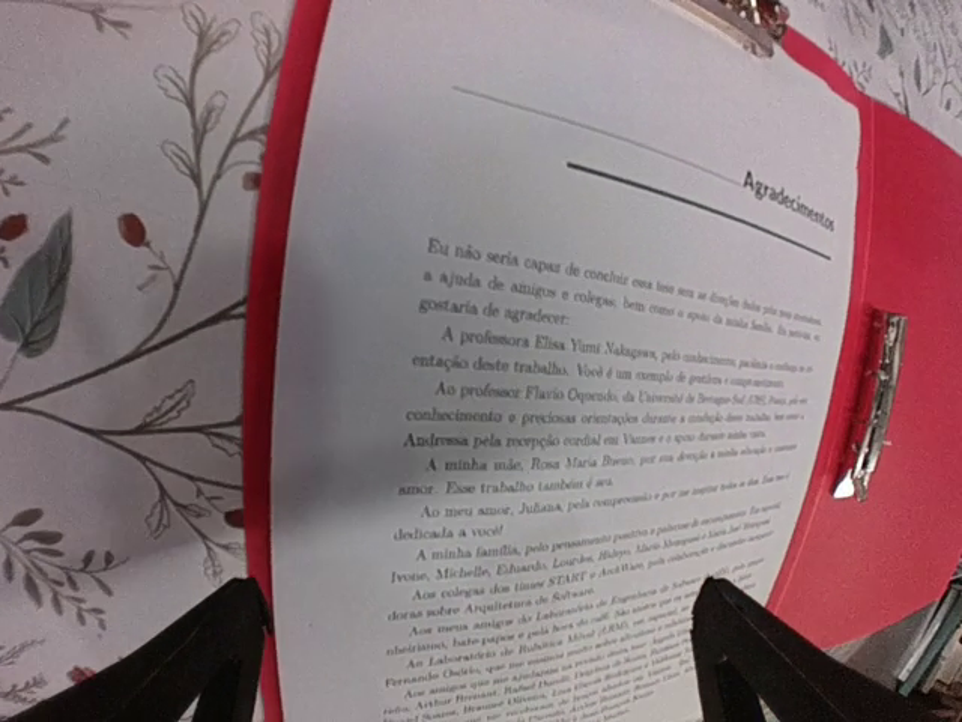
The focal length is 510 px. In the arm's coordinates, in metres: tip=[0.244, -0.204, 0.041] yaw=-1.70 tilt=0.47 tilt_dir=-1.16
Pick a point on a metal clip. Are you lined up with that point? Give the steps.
Metal clip: pixel (890, 324)
Spot straight below the gripper: (417, 523)
Offset right in the picture ≈ 0.233 m
Offset up in the picture ≈ 0.043 m
Picture right, in the arm's axes = (cos(yaw), sin(yaw)) = (cos(-1.70), sin(-1.70)) = (-0.129, -0.992)
Picture up, in the arm's axes = (-sin(yaw), cos(yaw)) = (0.992, -0.129)
Move = offset right × picture right + offset up × picture up = 0.233 × (-0.129, -0.992) + 0.043 × (0.992, -0.129) = (0.013, -0.237) m
Goal = tip + move = (0.244, -0.204) + (0.013, -0.237) = (0.257, -0.441) m
Distance to move = √(0.013² + (-0.237)²) = 0.237 m
Lined up (within 0.02 m)? 0.237 ≥ 0.02, so no
